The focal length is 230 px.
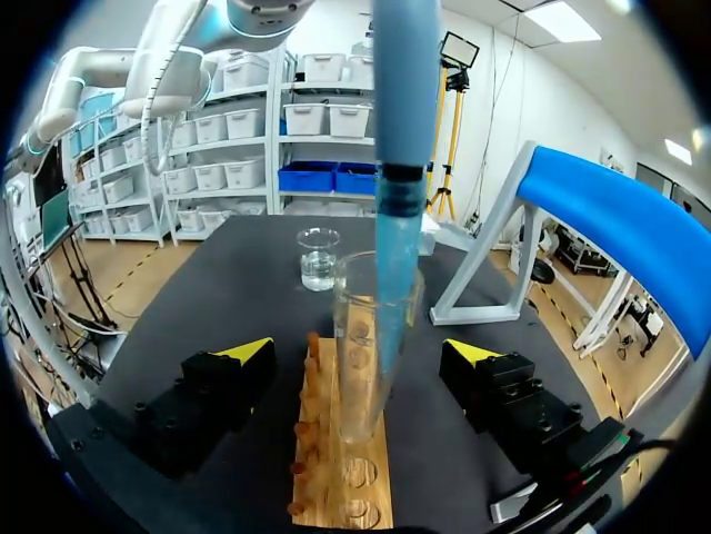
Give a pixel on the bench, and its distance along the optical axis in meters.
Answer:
(223, 302), 0.319 meters

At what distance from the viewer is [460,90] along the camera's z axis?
137.4cm

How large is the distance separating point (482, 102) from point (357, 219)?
2291mm

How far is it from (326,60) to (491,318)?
1.766 meters

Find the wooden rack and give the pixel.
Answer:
(334, 480)

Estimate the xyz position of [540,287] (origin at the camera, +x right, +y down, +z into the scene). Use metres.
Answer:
(1.739, 0.264, 1.767)

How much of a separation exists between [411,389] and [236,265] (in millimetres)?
372

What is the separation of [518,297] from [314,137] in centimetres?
160.3

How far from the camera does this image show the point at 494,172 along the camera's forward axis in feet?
7.156

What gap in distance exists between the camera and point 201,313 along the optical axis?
291mm

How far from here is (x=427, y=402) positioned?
0.215 m

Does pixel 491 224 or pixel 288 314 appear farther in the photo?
pixel 288 314

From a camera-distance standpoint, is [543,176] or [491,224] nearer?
[543,176]

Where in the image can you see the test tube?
(369, 356)

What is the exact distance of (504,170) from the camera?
216.3cm

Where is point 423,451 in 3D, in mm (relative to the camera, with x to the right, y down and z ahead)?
(61, 184, 165)

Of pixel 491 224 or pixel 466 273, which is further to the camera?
pixel 466 273

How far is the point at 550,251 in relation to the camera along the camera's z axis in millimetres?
2140

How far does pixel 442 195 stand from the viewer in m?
1.851

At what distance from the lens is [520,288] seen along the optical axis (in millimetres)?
302
